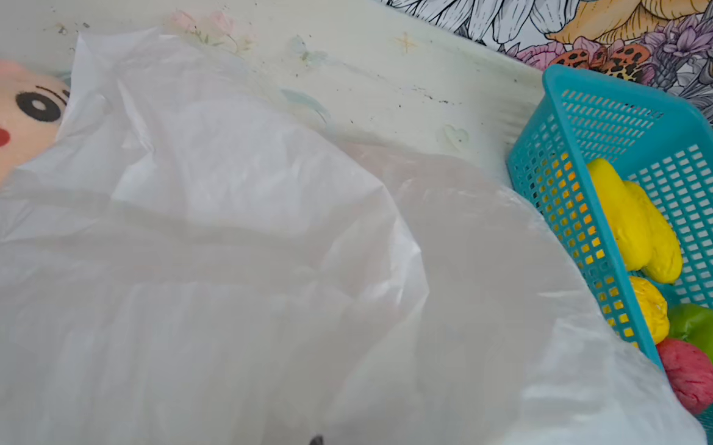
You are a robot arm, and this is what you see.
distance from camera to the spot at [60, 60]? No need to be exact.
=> 34 cm
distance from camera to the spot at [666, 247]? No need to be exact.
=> 50 cm
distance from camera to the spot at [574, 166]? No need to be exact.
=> 40 cm
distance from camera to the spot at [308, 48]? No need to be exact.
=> 47 cm
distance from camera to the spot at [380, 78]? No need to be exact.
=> 50 cm
